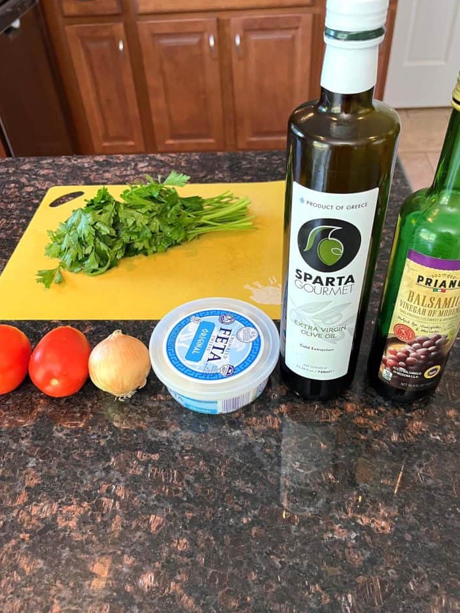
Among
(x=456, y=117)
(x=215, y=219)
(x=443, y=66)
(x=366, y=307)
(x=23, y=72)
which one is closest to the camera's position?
(x=456, y=117)

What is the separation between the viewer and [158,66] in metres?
2.29

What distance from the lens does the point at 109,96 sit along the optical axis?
94.4 inches

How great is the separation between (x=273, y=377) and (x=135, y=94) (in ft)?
6.92

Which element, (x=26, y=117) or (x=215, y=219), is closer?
(x=215, y=219)

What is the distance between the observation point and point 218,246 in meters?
0.87

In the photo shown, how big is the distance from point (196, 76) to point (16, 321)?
190 centimetres

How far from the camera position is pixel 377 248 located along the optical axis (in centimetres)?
50

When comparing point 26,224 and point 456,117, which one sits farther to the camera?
point 26,224

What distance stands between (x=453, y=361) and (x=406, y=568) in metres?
0.28

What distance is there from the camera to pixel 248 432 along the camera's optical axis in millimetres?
571

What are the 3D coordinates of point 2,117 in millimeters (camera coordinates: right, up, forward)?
(-876, 725, 1964)

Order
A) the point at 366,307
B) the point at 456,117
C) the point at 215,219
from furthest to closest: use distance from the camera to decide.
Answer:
the point at 215,219 → the point at 366,307 → the point at 456,117

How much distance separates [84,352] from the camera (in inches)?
23.8

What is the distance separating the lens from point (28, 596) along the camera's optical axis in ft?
1.48

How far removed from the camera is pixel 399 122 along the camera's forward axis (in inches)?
17.1

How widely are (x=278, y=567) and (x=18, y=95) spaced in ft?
7.01

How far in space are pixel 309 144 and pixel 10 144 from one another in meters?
1.95

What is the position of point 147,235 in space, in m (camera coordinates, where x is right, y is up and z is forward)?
(-0.13, 0.11, 0.83)

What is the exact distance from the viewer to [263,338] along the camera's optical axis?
0.59 meters

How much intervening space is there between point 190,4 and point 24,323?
1.88 m

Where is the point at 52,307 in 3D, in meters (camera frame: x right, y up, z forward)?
(-0.26, 0.00, 0.76)

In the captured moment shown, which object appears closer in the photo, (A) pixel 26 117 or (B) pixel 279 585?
(B) pixel 279 585
